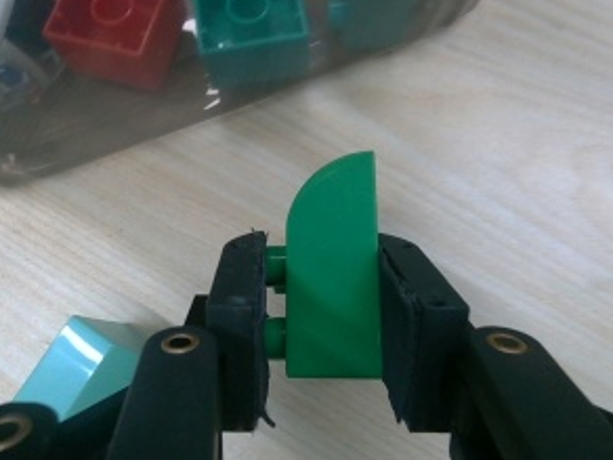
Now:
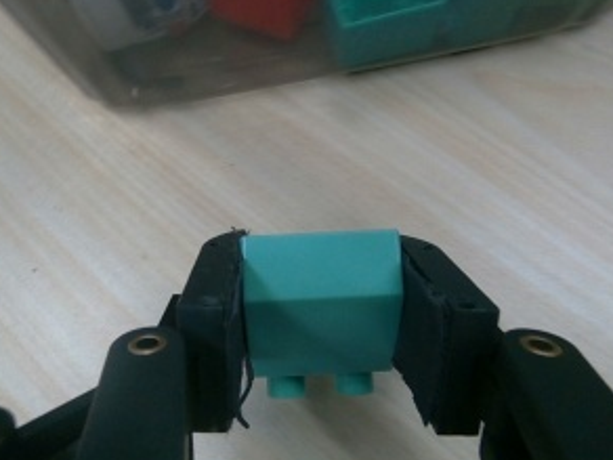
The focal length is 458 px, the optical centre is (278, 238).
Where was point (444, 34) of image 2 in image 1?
[309, 62]
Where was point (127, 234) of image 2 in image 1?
[26, 321]
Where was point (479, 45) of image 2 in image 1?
[349, 62]
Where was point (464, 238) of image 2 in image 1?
hidden
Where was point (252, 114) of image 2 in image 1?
[133, 171]
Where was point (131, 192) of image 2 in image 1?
[23, 275]
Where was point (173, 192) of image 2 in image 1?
[65, 268]
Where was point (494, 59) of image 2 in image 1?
[366, 74]
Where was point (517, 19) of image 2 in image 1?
[380, 35]
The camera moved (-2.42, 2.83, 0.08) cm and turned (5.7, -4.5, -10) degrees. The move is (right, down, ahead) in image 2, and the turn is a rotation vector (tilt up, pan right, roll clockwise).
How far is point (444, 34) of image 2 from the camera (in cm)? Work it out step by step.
Match in image 1: (309, 62)
Lens distortion: small
With the camera's turn undone = (309, 62) rotated by (-5.7, 4.5, 10) degrees = (369, 122)
Shift in y = 122 - 34 = 88 px
Pixels from centre = 122 - 238 = -116 px
Depth = (focal length · move down - pixels from centre · move ahead) / shift = (458 · 2.83 - (-116) · 0.08) / 88 = (1296.14 - (-9.28)) / 88 = 1305.42 / 88 = 14.8 cm
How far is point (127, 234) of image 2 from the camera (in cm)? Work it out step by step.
Match in image 1: (26, 321)
Lens distortion: small
With the camera's turn undone = (26, 321) rotated by (-5.7, 4.5, 10) degrees = (53, 323)
Shift in y = 323 - 234 = 89 px
Pixels from centre = 323 - 238 = 85 px
Depth = (focal length · move down - pixels from centre · move ahead) / shift = (458 · 2.83 - 85 · 0.08) / 89 = (1296.14 - 6.8) / 89 = 1289.34 / 89 = 14.5 cm
